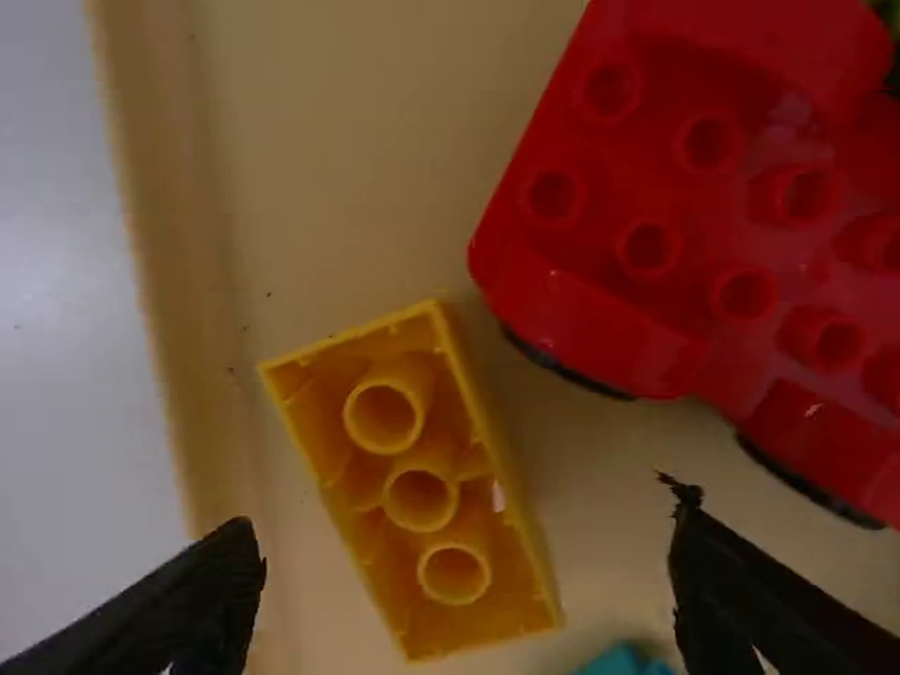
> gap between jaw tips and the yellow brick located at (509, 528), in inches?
0.4
